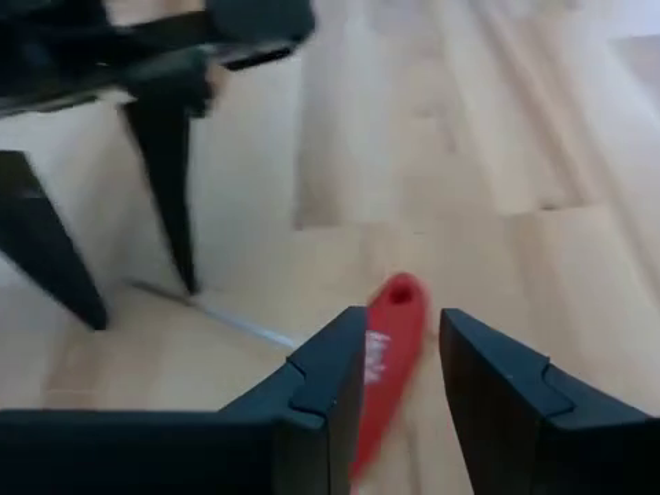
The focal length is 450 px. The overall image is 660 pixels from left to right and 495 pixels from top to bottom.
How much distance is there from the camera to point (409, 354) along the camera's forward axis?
142mm

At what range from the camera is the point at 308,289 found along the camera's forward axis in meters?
0.175

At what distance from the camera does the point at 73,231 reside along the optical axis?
215 millimetres

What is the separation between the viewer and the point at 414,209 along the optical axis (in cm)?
19.1

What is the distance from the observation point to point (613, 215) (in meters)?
0.173

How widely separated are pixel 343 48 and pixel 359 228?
0.145 m

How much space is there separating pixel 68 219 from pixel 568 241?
0.225 m

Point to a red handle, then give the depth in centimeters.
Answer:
[387,343], 14.2 centimeters

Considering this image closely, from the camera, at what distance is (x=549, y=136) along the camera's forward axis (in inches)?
8.04

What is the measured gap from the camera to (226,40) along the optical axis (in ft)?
0.465

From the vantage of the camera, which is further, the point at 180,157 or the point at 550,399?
the point at 180,157

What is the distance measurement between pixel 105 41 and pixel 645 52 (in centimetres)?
26.1

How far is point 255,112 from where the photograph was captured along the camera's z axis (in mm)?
250

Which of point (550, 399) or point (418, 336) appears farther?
point (418, 336)

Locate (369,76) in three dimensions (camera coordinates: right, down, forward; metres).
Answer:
(0.023, -0.098, 0.256)

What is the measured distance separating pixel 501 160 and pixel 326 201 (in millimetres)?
83

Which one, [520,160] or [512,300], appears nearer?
[512,300]

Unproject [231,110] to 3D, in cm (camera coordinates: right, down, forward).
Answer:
(-5.4, -7.6, 25.4)
